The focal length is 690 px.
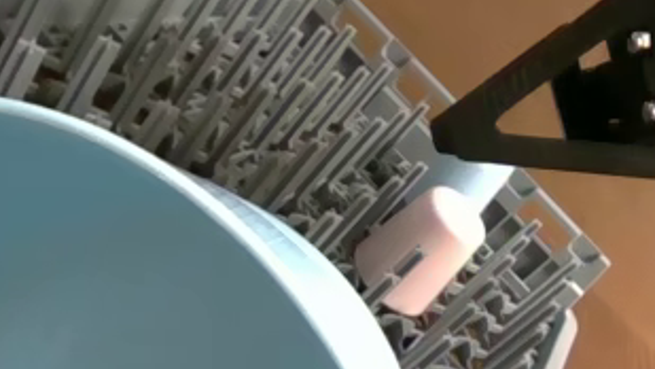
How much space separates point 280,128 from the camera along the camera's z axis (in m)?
0.626

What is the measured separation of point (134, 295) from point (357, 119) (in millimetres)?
616

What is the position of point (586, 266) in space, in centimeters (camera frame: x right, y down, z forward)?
(26.7, 8.4, 67.9)

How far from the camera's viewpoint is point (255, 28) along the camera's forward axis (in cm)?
69.2

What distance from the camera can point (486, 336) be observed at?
0.595 meters

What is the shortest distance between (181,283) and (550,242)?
63.1 cm

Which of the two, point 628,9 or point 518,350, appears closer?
point 628,9

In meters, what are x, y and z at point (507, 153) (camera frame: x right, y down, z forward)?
(0.057, -0.010, 0.214)

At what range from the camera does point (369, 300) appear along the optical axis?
0.523 m

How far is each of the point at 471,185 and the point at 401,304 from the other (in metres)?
0.128

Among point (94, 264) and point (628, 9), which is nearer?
point (94, 264)

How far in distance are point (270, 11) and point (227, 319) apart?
62.9 cm

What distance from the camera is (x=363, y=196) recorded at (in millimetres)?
620

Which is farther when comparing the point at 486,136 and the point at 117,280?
the point at 486,136

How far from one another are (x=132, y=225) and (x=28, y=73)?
29.7 centimetres

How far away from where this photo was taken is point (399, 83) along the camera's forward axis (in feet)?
2.444

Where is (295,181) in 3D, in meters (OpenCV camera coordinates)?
(-0.024, -0.002, 0.583)

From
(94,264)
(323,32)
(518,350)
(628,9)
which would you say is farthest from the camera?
(323,32)

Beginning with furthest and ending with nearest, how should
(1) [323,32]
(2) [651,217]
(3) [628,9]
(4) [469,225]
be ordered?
(2) [651,217] > (1) [323,32] > (4) [469,225] > (3) [628,9]

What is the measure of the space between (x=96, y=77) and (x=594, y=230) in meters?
0.634

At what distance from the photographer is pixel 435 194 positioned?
51.5cm

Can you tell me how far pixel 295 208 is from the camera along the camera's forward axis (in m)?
0.571

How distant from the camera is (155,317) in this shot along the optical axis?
0.132 m
